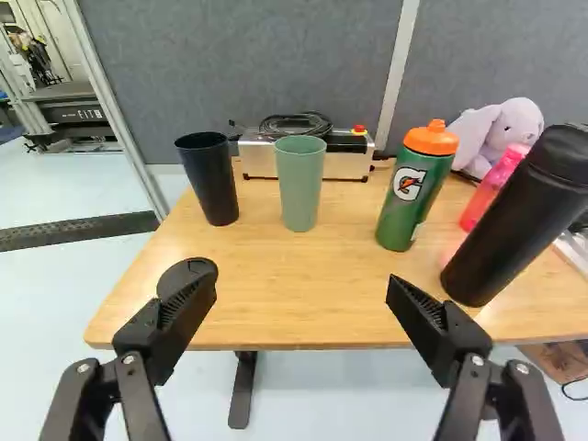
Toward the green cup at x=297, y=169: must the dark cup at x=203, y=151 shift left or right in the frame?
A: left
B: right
B
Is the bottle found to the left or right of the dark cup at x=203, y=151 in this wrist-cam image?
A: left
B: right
B
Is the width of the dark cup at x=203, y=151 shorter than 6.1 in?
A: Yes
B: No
A
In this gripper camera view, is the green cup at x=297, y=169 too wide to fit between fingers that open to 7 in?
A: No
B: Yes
A
